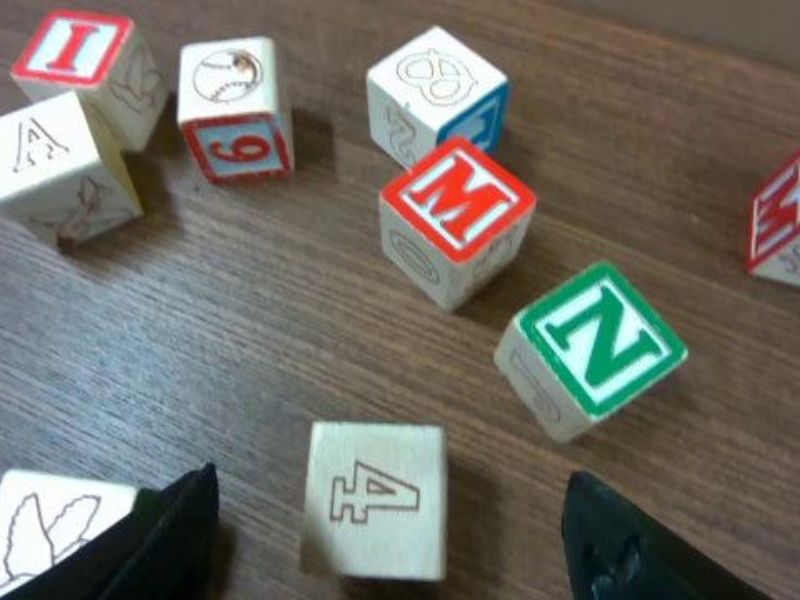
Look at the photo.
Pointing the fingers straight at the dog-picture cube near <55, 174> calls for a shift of 9cm left and 4cm up.
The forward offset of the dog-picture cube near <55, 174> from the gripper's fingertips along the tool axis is 7cm.
